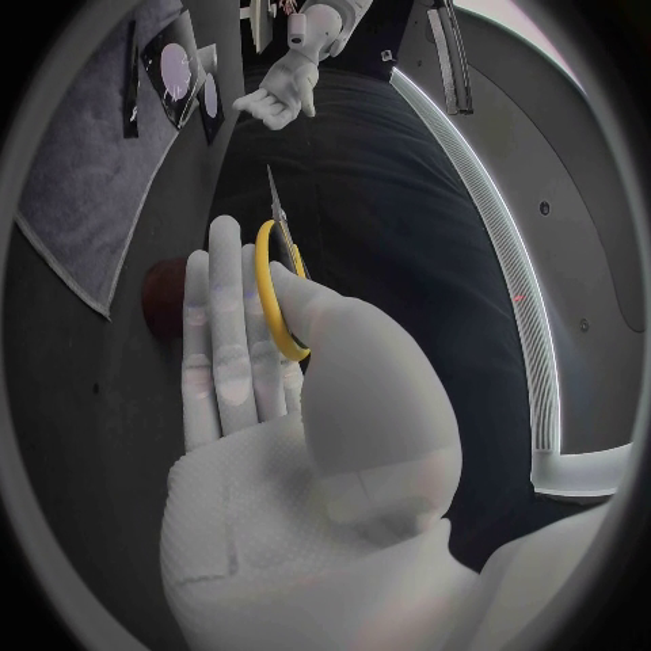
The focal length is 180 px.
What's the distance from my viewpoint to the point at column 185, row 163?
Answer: Roughly 20.0 cm from the viewpoint.
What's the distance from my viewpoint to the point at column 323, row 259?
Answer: Roughly 73.0 cm from the viewpoint.
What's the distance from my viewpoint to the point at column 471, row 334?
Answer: Roughly 77.6 cm from the viewpoint.
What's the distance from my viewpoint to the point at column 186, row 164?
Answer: Roughly 20.4 cm from the viewpoint.
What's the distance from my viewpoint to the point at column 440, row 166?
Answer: Roughly 109.0 cm from the viewpoint.
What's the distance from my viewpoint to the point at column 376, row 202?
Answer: Roughly 84.9 cm from the viewpoint.
